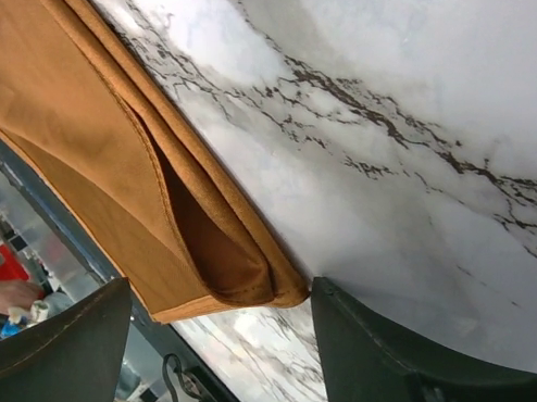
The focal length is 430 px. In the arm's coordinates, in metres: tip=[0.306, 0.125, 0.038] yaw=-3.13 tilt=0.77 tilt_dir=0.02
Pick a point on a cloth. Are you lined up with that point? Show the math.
Cloth: pixel (37, 65)
Spot straight below the gripper: (250, 261)
Gap right in the image ≈ -0.143 m
Gap up in the image ≈ 0.023 m
Image right, in the arm's axes = (cos(yaw), sin(yaw)) = (cos(-3.13), sin(-3.13)) = (-1.000, -0.012)
Image up, in the arm's axes = (-sin(yaw), cos(yaw)) = (0.012, -1.000)
Move = gap right * image right + gap up * image up = -0.143 * (-1.000, -0.012) + 0.023 * (0.012, -1.000) = (0.143, -0.021) m
Goal = tip + move = (0.306, 0.125) + (0.143, -0.021) = (0.449, 0.104) m
Length of the move = sqrt(0.143^2 + (-0.021)^2) = 0.145 m
Lined up (within 0.02 m)? 0.145 >= 0.02, so no
